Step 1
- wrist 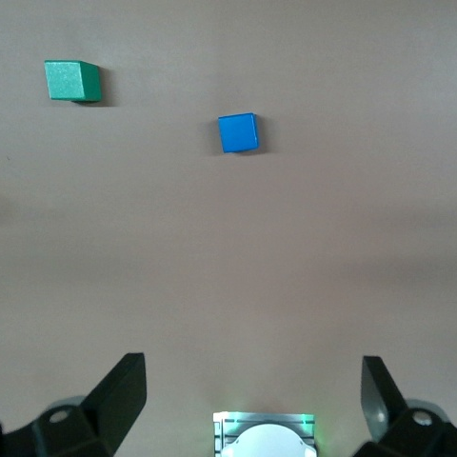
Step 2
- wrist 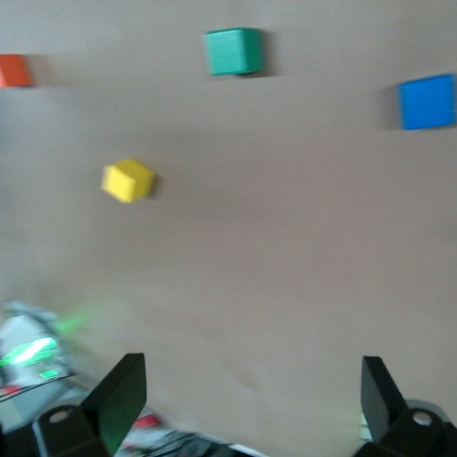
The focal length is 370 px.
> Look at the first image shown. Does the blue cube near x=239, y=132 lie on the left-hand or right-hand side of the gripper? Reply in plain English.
The blue cube near x=239, y=132 lies to the gripper's left.
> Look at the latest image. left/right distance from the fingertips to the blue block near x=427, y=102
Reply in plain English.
Centering the tool tip on the blue block near x=427, y=102 calls for a sideways translation of 16.5 centimeters right.
